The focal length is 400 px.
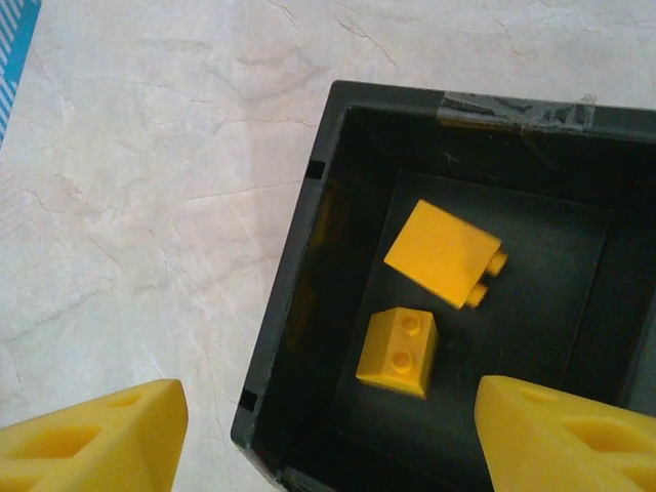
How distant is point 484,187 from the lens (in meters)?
0.195

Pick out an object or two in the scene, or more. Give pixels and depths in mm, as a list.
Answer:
- black bin (309, 309): 162 mm

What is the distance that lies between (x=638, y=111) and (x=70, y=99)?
1.303 ft

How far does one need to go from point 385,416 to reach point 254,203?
145 millimetres

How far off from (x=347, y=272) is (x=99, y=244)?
0.222 metres

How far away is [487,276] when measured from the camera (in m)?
0.191

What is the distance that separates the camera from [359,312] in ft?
0.704

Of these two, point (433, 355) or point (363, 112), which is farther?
point (433, 355)

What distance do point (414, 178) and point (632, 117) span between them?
0.342 feet

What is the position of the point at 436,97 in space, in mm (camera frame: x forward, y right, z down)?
(133, 37, -50)

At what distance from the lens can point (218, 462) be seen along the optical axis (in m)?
0.244

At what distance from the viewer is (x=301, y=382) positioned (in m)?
0.175

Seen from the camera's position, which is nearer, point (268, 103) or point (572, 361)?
point (572, 361)

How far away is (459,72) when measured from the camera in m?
0.210

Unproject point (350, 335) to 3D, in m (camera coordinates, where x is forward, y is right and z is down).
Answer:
(0.213, 0.014, 0.047)

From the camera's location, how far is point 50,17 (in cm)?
37.2

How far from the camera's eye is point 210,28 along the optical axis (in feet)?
0.939

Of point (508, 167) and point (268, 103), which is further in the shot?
point (268, 103)
